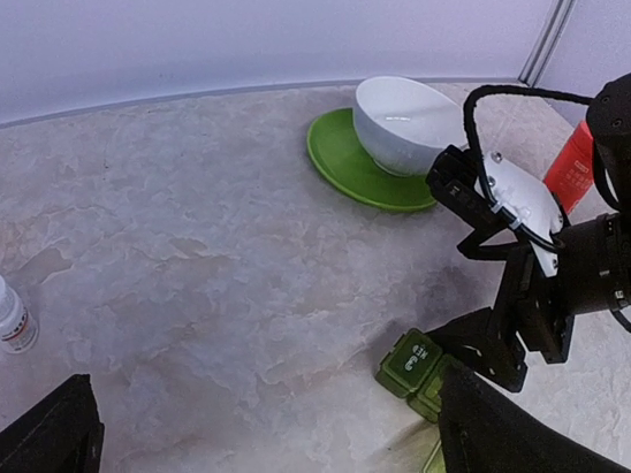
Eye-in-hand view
Q: From the camera's view, which side of the gripper is the red cylindrical plastic bottle at (568, 178) not on, left or right?
[A] right [B] left
A: [B]
Q: Suppose the red cylindrical plastic bottle at (568, 178) stays put and the gripper edges right from the camera's view. Does the gap between them shrink?
[A] yes [B] no
A: [A]
